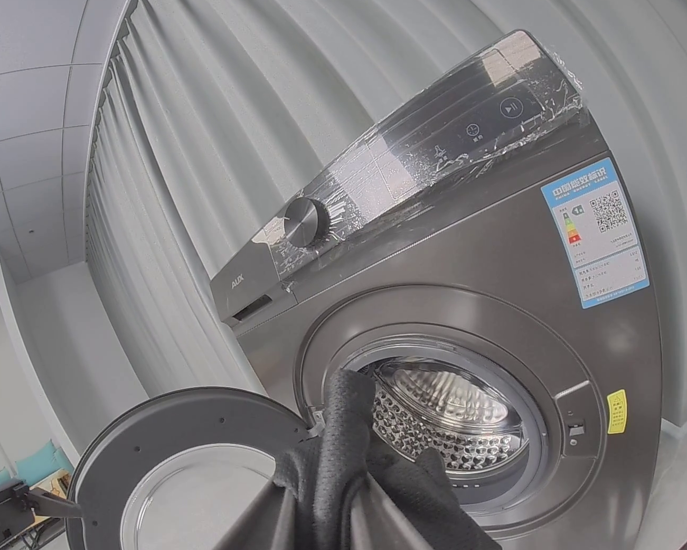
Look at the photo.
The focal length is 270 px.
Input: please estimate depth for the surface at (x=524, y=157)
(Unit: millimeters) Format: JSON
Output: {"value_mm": 201}
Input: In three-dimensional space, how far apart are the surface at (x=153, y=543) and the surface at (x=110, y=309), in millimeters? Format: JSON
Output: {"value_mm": 3943}
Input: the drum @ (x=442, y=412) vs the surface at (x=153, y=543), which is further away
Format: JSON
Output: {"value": "drum @ (x=442, y=412)"}
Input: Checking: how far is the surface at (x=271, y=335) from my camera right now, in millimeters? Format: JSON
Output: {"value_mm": 438}
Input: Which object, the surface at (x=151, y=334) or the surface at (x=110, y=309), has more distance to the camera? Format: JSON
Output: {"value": "surface at (x=110, y=309)"}
